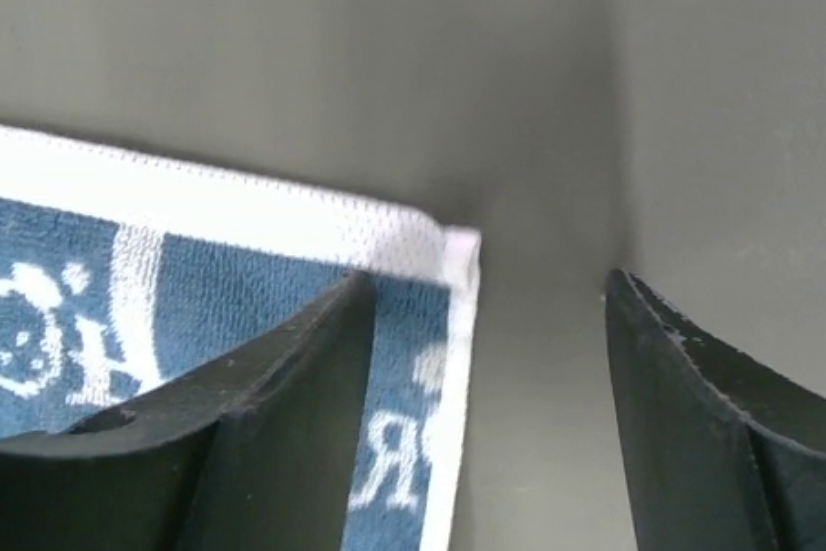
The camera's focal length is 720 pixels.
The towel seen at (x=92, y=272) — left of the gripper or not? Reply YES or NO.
YES
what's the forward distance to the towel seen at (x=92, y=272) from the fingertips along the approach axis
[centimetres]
0.6 cm more.
